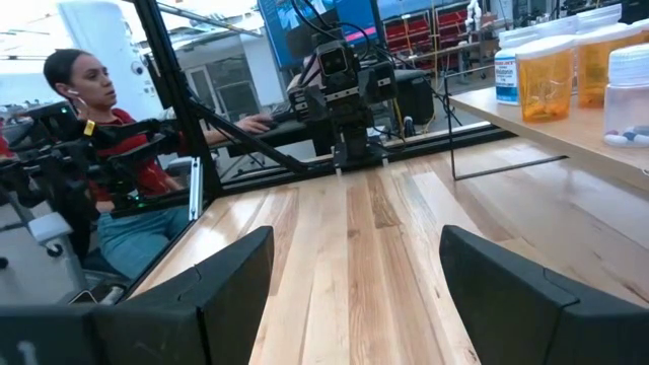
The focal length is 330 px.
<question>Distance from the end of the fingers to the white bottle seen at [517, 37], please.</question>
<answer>I'd put it at 39.5 cm.</answer>
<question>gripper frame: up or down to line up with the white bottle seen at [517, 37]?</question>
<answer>To aim directly at the white bottle seen at [517, 37], the end effector must shift, in its own frame, up.</answer>
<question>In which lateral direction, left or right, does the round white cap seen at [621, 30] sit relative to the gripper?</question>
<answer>Right, as far as I can tell.</answer>
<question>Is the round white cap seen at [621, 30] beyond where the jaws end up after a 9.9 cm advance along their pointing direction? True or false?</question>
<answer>True</answer>
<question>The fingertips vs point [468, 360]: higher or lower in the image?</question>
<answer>In the image, the fingertips appear higher than point [468, 360].</answer>
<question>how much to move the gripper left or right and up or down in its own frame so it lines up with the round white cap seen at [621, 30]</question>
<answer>You'd move 24.1 cm to the right and 8.1 cm up.</answer>
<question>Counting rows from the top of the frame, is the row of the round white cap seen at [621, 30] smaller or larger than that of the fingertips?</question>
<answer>The row number is smaller for the round white cap seen at [621, 30].</answer>
